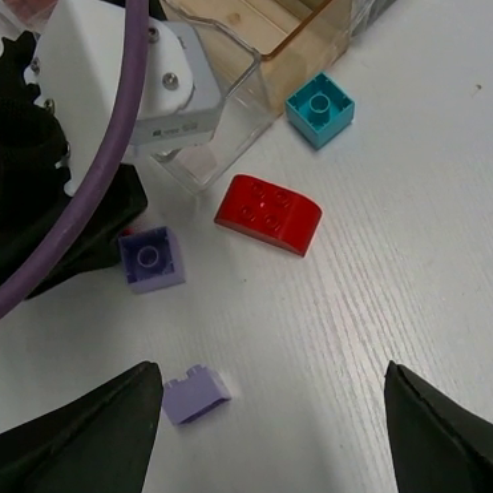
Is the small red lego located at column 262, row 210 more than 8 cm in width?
No.

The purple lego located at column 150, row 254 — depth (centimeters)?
Estimated at 31.9 cm.

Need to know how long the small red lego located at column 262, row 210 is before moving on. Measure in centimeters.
About 6.1 cm.

